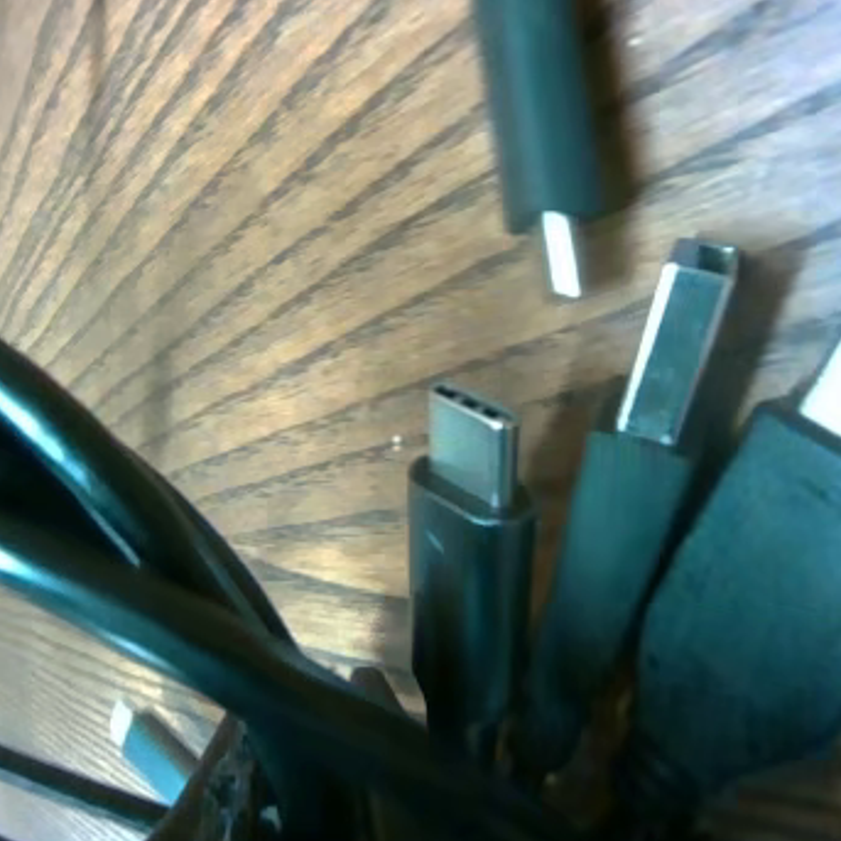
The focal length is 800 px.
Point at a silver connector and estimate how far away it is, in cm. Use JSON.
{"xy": [697, 280], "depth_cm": 6.1}
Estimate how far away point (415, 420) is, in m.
0.10
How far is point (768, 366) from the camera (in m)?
0.06
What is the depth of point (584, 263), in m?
0.07
